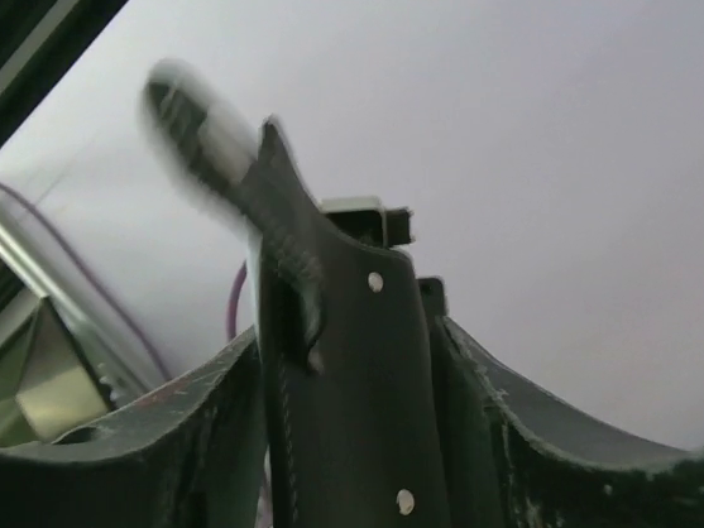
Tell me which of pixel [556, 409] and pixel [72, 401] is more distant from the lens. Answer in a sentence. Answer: Pixel [72, 401], it's more distant.
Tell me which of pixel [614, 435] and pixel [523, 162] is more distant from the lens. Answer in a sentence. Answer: Pixel [523, 162], it's more distant.
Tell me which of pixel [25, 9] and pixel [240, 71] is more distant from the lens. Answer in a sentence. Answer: Pixel [25, 9], it's more distant.
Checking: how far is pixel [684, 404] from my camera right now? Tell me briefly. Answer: Roughly 65.9 cm.
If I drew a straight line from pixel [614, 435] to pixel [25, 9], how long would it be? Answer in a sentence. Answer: They're about 257.2 cm apart.
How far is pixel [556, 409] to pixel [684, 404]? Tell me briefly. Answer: Around 70.3 cm.
